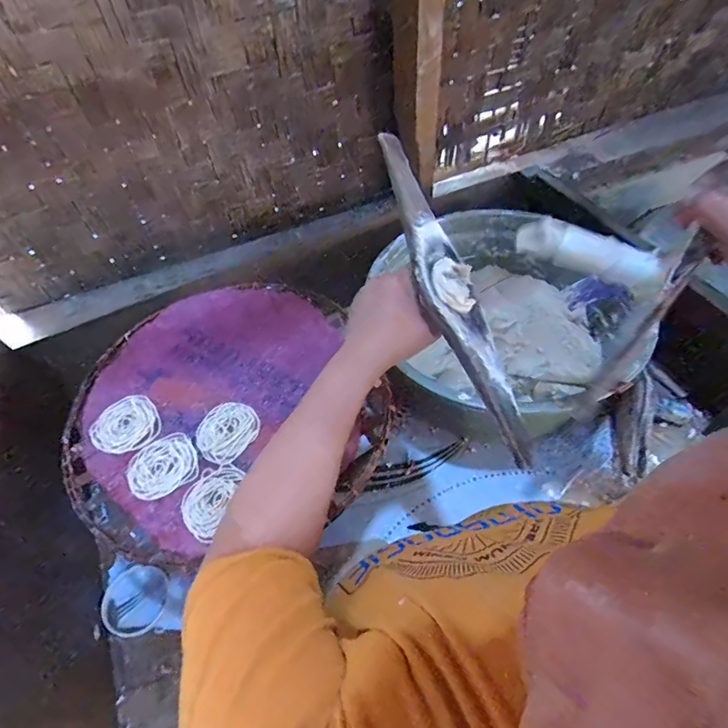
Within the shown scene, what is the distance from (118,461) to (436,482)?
17.14 inches

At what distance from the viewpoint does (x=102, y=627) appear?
0.596 m

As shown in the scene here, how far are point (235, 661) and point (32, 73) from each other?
726mm

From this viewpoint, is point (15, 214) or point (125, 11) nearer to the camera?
point (125, 11)

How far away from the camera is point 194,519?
1.567 ft

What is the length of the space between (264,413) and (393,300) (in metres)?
0.254

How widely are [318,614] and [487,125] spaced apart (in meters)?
1.002

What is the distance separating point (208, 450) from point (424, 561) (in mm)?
304

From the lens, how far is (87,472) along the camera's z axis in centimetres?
51.7

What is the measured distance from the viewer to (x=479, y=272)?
0.876m

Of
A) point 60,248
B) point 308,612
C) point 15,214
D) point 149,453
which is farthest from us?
point 60,248

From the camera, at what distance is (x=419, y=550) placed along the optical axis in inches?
13.40

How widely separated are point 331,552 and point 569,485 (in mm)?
354

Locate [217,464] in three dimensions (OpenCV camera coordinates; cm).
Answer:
(-16.6, 11.4, 51.7)

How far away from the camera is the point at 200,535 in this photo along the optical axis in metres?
0.465

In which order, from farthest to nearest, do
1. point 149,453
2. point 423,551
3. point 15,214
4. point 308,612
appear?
point 15,214 > point 149,453 > point 423,551 > point 308,612

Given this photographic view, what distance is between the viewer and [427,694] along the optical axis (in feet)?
0.644

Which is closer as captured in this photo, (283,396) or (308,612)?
(308,612)

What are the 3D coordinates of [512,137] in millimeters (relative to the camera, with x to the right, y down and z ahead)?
(332, -506, 1020)

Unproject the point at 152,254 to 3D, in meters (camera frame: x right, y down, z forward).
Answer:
(-0.397, -0.206, 0.859)

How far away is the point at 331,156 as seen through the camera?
2.820 ft

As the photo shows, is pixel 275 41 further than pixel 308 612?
Yes

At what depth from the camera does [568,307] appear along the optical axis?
2.436ft
